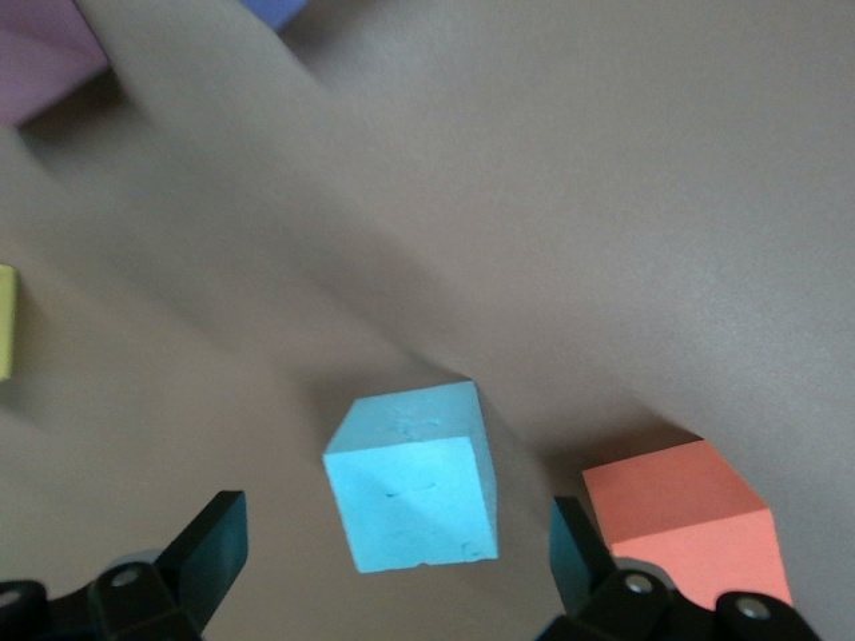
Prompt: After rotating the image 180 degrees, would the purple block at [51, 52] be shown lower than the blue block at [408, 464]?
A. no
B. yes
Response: B

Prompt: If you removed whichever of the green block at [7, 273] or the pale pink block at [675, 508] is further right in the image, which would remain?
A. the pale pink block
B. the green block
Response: B

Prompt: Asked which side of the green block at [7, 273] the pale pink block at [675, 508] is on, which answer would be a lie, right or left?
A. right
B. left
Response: B

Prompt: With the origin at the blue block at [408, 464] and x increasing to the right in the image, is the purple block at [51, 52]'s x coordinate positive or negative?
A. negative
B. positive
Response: A

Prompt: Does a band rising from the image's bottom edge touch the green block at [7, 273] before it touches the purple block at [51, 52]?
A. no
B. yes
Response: B

